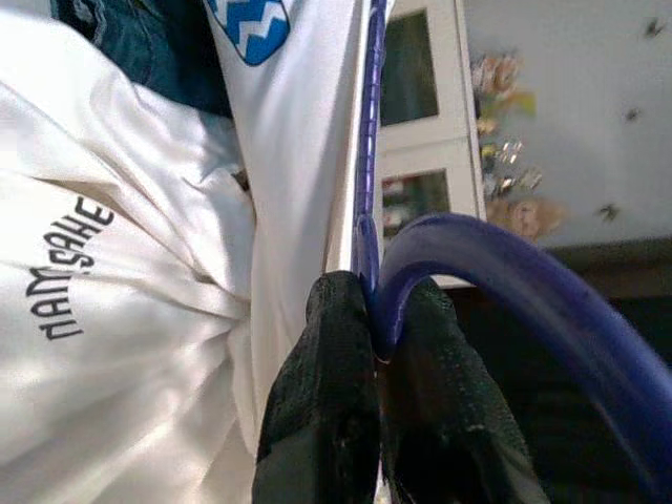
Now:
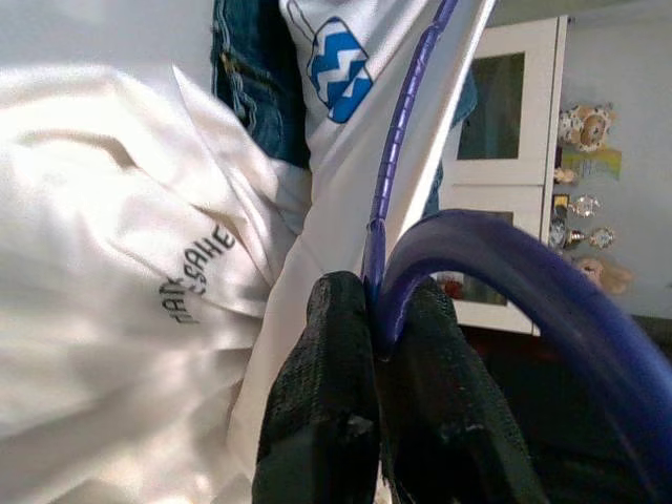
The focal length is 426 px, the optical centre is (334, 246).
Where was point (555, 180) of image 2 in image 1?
[479, 131]
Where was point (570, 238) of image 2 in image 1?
[503, 185]
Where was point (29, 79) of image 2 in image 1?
out of view
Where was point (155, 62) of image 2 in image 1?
out of view
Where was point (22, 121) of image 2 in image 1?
out of view
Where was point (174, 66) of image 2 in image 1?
out of view
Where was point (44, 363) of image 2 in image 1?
out of view
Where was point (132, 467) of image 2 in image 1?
out of view
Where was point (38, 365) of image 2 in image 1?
out of view
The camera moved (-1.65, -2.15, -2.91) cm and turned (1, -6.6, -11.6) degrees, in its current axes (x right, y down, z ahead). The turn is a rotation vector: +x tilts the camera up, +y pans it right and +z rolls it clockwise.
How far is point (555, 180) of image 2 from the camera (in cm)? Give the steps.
In image 1: (479, 131)
Lens distortion: small
Without the rotation = (479, 131) rotated by (-1, 6.6, 11.6) degrees = (556, 171)
Disparity in y = 171 - 180 = -9 px, too small to triangulate
Estimated depth ≈ 123.6 cm
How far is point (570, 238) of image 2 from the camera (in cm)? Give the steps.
In image 1: (503, 185)
Lens distortion: small
Without the rotation = (503, 185) rotated by (-1, 6.6, 11.6) degrees = (571, 232)
Disparity in y = 232 - 238 = -6 px, too small to triangulate
Estimated depth ≈ 127.8 cm
